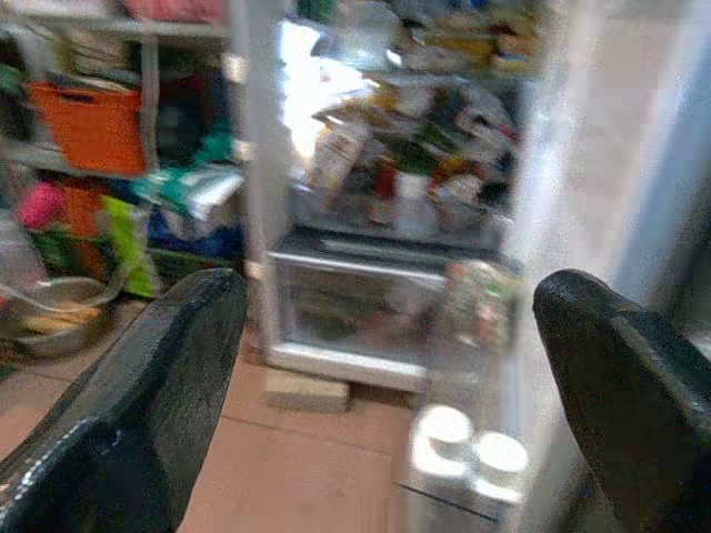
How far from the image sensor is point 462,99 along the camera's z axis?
0.939 metres

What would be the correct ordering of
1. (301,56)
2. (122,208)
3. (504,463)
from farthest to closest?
1. (122,208)
2. (301,56)
3. (504,463)

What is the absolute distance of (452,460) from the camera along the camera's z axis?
0.381 m

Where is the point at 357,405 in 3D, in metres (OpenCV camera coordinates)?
(0.003, 0.338, 1.048)

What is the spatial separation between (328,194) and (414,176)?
0.188m

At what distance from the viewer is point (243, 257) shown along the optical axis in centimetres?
115.3

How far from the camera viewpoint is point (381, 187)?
37.02 inches

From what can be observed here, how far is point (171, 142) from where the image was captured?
3.395ft

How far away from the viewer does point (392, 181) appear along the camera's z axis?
0.933 metres

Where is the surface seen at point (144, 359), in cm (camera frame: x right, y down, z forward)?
(-3.0, 1.4, 6.3)

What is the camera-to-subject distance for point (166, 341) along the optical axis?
67 millimetres

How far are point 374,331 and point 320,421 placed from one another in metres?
0.237

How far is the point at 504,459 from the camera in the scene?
0.375 m

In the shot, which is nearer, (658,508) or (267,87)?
(658,508)

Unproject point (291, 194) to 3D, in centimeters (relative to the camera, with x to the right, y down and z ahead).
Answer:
(-14.0, -14.3, 98.5)

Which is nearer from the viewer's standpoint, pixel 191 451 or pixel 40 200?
pixel 191 451

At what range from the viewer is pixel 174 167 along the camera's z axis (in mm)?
1063

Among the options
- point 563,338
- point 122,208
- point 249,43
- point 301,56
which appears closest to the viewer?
point 563,338

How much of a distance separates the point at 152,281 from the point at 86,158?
357 millimetres

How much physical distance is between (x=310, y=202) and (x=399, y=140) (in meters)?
0.230

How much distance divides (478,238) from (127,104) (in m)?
0.808

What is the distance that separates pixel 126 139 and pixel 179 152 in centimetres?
11.5
